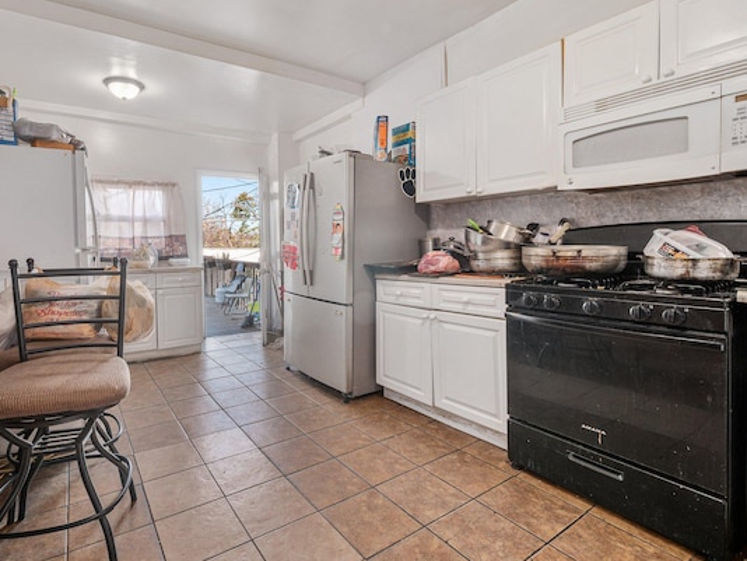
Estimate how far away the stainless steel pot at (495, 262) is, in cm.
236.1
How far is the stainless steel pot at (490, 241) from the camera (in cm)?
243.0
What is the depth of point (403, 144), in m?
3.24
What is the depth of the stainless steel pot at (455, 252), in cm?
279.7
